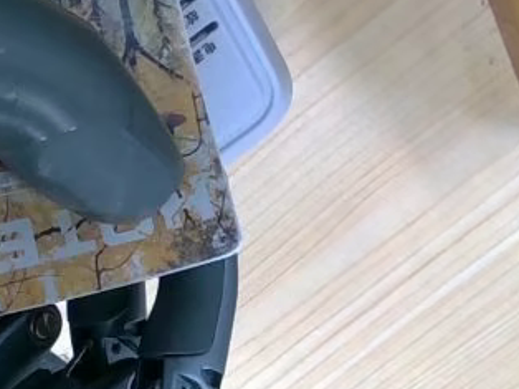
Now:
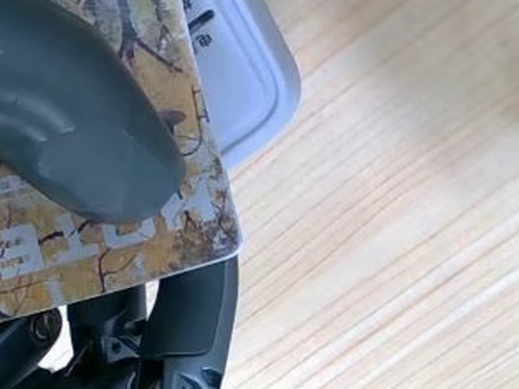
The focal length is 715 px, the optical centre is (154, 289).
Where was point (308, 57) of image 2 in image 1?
[295, 62]
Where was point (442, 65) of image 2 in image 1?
[413, 68]
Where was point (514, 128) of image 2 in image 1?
[479, 124]
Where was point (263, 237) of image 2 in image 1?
[257, 228]
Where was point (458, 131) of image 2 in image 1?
[430, 128]
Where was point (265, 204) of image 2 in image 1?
[258, 197]
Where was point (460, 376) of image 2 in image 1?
[439, 356]
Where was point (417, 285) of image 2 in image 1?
[397, 270]
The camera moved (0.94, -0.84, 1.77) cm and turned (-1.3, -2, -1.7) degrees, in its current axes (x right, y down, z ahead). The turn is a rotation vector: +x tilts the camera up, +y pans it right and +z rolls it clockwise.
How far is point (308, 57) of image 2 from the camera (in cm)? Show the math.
Match in image 1: (295, 62)
Lens distortion: small
With the camera's turn undone = (295, 62) rotated by (1.3, 2, 1.7) degrees = (329, 47)
Disparity in x = 329 - 308 = 21 px
Pixels from centre = 329 - 154 = 175 px
Depth = (focal length * move right - pixels from centre * move ahead) / disparity = (715 * 0.94 - 175 * 1.77) / 21 = (672.1 - 309.75) / 21 = 362.35 / 21 = 17.3 cm
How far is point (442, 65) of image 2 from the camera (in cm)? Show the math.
Match in image 1: (413, 68)
Lens distortion: small
With the camera's turn undone = (413, 68) rotated by (1.3, 2, 1.7) degrees = (450, 55)
Disparity in y = 55 - 65 = -10 px
Pixels from centre = 55 - 289 = -234 px
Depth = (focal length * move down - pixels from centre * move ahead) / disparity = (715 * (-0.84) - (-234) * 1.77) / (-10) = (-600.6 - (-414.18)) / (-10) = -186.42 / (-10) = 18.6 cm
